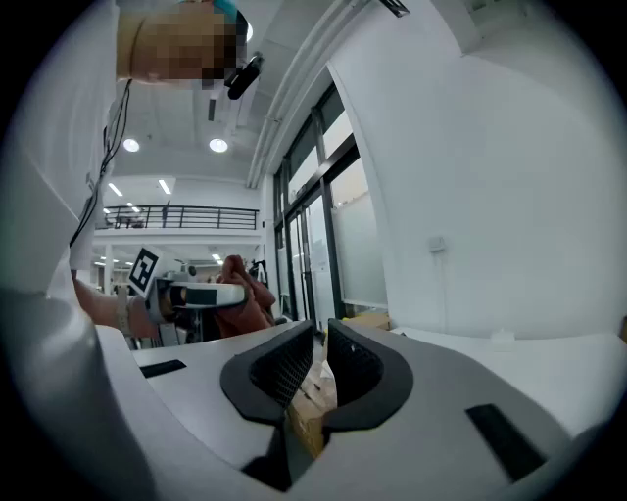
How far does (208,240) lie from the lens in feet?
12.77

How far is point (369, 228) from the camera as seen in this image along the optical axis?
4.936ft

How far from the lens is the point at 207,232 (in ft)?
12.74

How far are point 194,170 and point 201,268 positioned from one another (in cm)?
321.3

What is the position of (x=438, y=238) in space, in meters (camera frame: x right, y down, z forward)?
(0.648, -0.043, 0.671)

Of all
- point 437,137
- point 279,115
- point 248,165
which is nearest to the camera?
point 437,137

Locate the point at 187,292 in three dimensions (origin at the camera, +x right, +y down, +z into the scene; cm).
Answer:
(-15.7, 5.5, 14.1)

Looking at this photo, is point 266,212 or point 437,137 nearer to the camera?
point 437,137

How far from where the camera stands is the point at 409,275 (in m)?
0.82

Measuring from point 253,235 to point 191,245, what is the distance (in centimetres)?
196.9

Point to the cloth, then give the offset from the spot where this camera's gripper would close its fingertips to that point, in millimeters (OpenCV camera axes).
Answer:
(257,312), offset (-74, 36, 75)

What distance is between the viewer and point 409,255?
0.83 metres

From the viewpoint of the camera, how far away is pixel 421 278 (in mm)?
753

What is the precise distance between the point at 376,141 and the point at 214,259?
5.42m

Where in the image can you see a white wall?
(489,177)

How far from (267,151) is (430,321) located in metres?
5.00

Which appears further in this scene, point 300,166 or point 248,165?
point 248,165

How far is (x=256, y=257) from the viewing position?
4.83 metres

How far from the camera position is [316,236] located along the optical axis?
7.608 feet
